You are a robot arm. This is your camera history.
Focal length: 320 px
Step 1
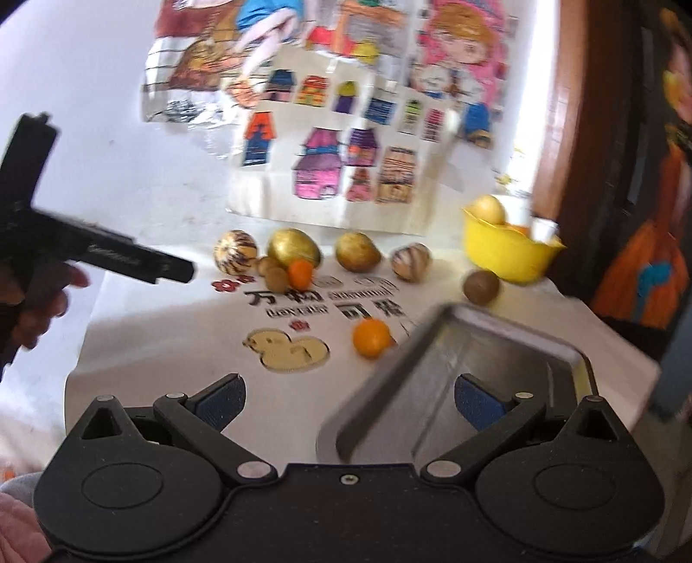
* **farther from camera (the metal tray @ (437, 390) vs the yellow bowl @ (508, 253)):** the yellow bowl
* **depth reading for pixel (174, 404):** 7.8 cm
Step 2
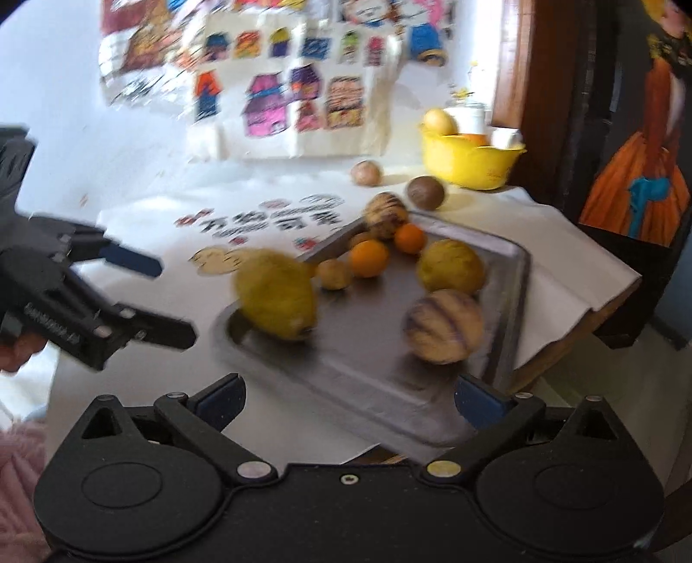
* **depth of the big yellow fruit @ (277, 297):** 20.2 cm
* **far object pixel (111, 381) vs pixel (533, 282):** pixel (533, 282)
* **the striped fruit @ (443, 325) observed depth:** 19.7 cm
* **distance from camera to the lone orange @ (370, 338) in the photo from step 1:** 26.8 cm
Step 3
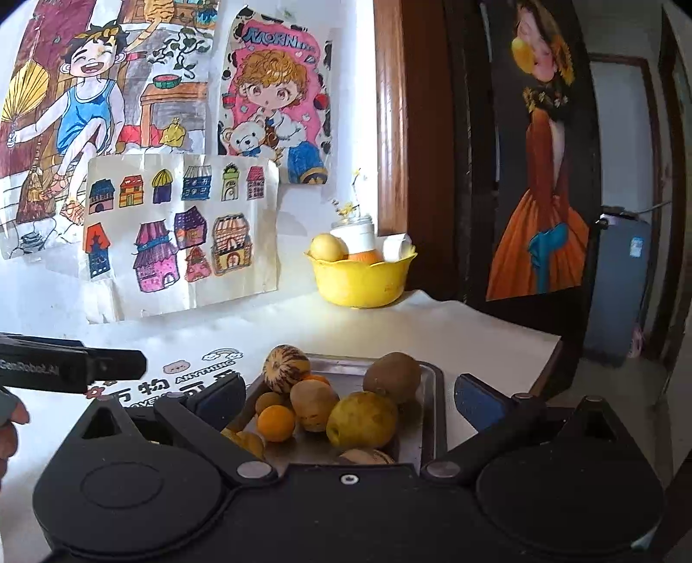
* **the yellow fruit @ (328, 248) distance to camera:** 53.4 cm
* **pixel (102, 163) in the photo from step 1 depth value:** 30.5 cm
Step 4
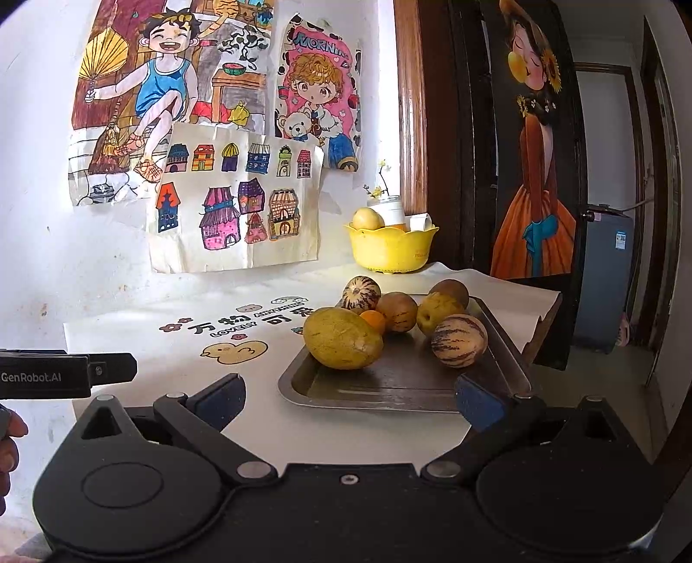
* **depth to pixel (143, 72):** 34.5 cm
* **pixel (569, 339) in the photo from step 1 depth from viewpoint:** 38.3 cm
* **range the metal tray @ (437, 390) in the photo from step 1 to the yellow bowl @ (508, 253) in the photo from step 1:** 34.7 cm
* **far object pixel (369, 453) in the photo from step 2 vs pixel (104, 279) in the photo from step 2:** pixel (104, 279) in the photo from step 2
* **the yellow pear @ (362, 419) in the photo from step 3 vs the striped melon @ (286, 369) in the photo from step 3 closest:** the yellow pear
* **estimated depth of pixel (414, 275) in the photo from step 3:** 71.2 cm
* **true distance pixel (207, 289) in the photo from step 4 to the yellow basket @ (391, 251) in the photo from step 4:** 36.0 cm
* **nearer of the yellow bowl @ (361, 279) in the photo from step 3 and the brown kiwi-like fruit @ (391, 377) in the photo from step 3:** the brown kiwi-like fruit
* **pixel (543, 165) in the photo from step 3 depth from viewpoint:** 83.6 cm
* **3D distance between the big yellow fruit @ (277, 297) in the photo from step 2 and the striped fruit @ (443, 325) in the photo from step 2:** 10.6 cm
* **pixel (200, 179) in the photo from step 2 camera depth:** 47.1 cm
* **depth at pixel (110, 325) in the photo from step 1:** 23.5 cm
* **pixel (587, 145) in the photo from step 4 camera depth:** 158.2 cm
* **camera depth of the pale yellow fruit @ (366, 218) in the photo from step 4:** 62.7 cm
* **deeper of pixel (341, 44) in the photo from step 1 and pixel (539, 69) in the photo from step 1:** pixel (539, 69) in the photo from step 1
